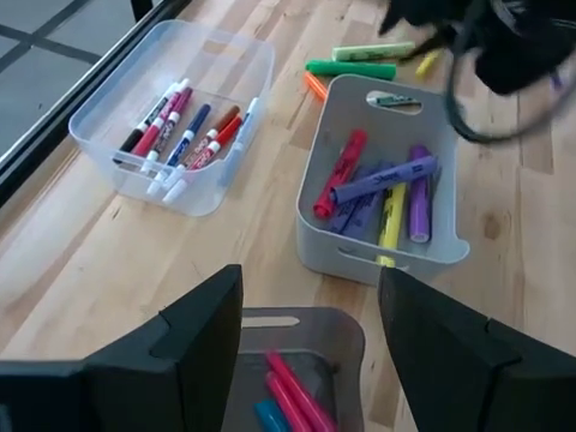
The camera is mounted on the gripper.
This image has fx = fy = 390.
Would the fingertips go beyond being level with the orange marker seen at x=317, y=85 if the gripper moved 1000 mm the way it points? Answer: Yes
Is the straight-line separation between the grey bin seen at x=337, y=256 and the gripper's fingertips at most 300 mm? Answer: Yes
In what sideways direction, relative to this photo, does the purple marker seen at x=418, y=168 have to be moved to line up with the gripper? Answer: Left
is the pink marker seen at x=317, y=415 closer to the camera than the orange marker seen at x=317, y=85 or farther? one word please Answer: Closer
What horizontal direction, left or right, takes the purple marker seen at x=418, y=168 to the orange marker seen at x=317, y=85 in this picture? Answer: Left
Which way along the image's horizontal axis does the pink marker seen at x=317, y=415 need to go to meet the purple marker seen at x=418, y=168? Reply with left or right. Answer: Right
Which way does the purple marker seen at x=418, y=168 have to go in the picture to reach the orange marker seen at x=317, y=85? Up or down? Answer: Up
